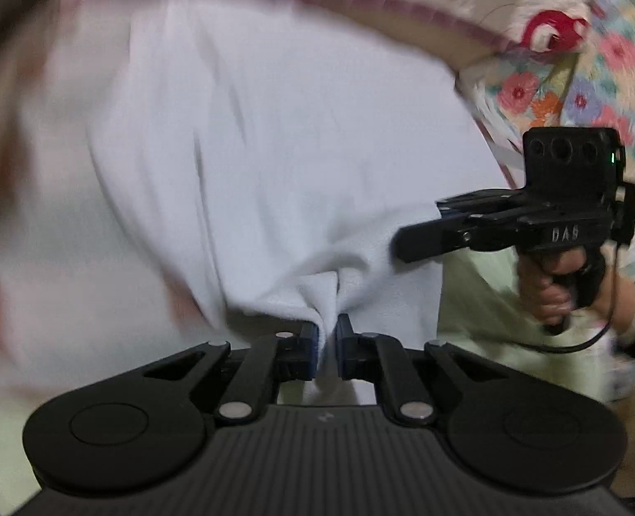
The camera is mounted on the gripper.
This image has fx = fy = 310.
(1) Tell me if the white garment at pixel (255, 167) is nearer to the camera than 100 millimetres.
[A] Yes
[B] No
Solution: B
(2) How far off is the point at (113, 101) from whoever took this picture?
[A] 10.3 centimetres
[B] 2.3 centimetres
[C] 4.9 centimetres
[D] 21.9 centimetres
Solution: D
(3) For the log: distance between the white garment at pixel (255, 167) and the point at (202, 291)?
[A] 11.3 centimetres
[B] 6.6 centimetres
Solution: A
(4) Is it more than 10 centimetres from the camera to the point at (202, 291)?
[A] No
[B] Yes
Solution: B
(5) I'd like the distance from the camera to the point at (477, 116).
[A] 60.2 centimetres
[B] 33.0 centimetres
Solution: A
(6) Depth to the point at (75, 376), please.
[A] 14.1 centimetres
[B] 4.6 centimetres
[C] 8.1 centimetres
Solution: A
